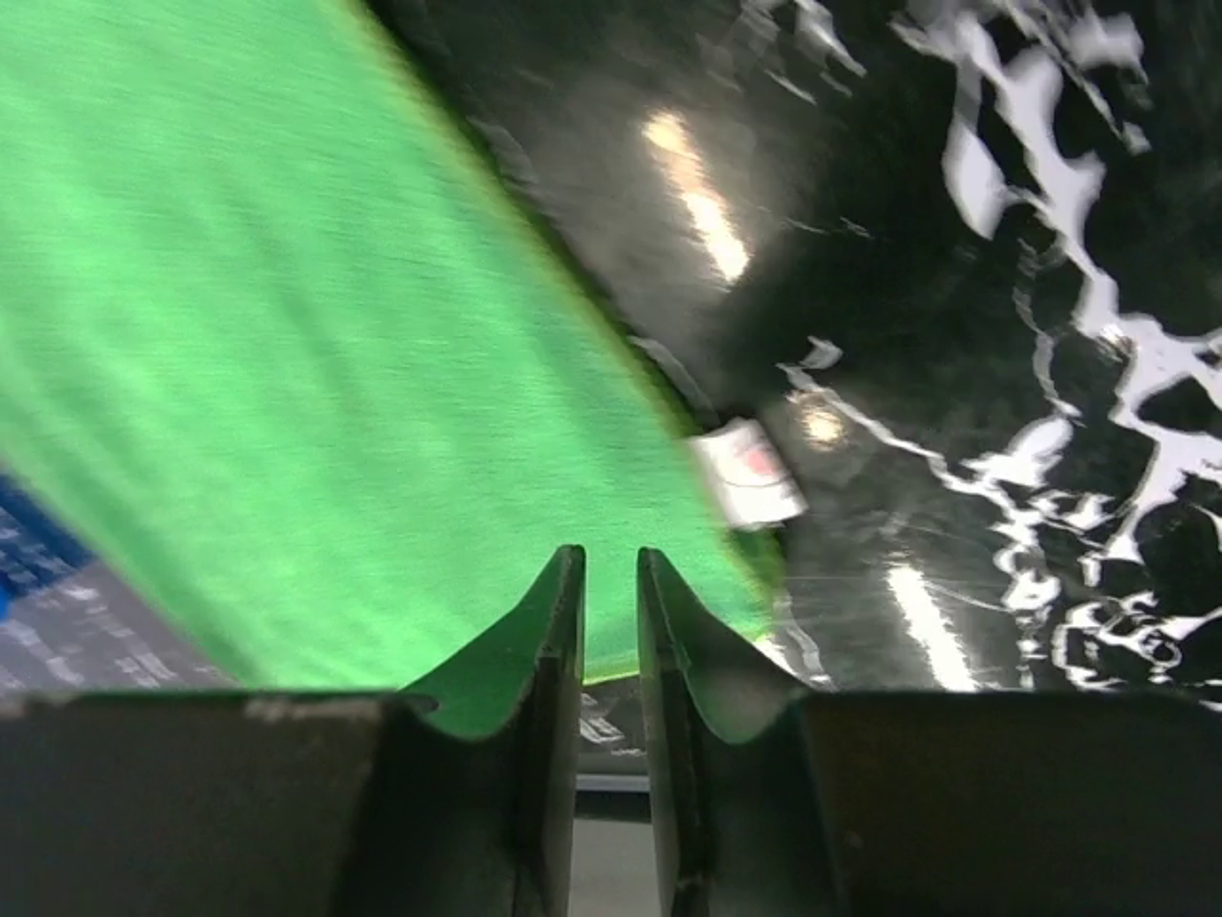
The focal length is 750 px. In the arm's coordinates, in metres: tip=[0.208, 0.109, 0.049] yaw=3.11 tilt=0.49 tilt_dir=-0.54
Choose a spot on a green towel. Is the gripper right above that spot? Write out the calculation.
Green towel: pixel (312, 383)
Where the gripper would land: (670, 473)
Offset right in the picture ≈ -0.103 m
Offset up in the picture ≈ 0.003 m
Picture right, in the arm's axes = (cos(yaw), sin(yaw)) = (cos(3.11), sin(3.11)) = (-1.000, 0.032)
Picture up, in the arm's axes = (-sin(yaw), cos(yaw)) = (-0.032, -1.000)
Move = offset right × picture right + offset up × picture up = -0.103 × (-1.000, 0.032) + 0.003 × (-0.032, -1.000) = (0.103, -0.006) m
New position = tip + move = (0.208, 0.109) + (0.103, -0.006) = (0.311, 0.103) m
Length of the move = √(0.103² + (-0.006)²) = 0.103 m
Lined up (within 0.02 m)? 0.103 ≥ 0.02, so no
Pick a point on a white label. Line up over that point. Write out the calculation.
White label: pixel (757, 495)
Where the gripper would land: (670, 473)
Offset right in the picture ≈ 0.020 m
Offset up in the picture ≈ -0.002 m
Picture right, in the arm's axes = (cos(yaw), sin(yaw)) = (cos(3.11), sin(3.11)) = (-1.000, 0.032)
Picture up, in the arm's axes = (-sin(yaw), cos(yaw)) = (-0.032, -1.000)
Move = offset right × picture right + offset up × picture up = 0.020 × (-1.000, 0.032) + (-0.002) × (-0.032, -1.000) = (-0.020, 0.003) m
New position = tip + move = (0.208, 0.109) + (-0.020, 0.003) = (0.188, 0.112) m
Length of the move = √((-0.020)² + 0.003²) = 0.02022 m
Lined up before moving (within 0.02 m)? 0.02022 ≥ 0.02, so no
